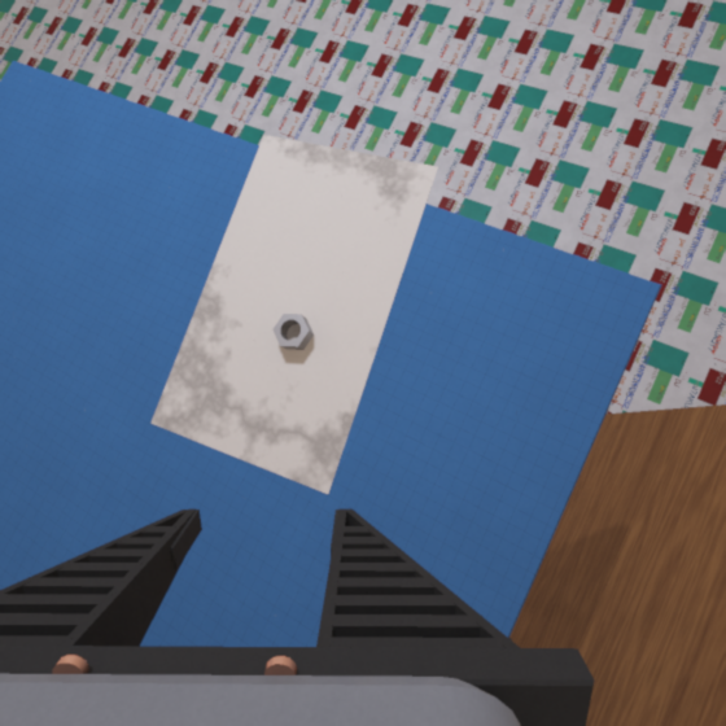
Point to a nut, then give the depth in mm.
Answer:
(284,328), 378 mm

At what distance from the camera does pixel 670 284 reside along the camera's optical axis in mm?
1081

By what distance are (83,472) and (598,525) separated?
82.0 centimetres

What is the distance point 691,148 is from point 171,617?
1646 mm

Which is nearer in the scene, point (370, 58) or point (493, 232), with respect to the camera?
point (493, 232)

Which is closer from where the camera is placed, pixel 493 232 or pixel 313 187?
pixel 493 232

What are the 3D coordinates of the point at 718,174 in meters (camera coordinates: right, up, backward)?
(1.034, 0.548, -1.108)

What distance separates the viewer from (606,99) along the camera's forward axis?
1.20 m

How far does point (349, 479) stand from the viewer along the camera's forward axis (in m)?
0.35

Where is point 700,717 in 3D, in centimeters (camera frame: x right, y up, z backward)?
(33.2, -34.9, -37.5)

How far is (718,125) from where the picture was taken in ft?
3.71

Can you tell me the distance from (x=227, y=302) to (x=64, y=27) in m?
2.25

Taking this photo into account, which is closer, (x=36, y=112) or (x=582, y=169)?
(x=36, y=112)

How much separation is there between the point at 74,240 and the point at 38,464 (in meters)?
0.26

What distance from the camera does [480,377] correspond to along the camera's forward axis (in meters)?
0.35

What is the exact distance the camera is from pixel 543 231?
1.17 meters

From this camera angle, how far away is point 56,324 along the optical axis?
0.44 metres

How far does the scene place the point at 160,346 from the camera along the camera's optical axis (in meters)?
0.41
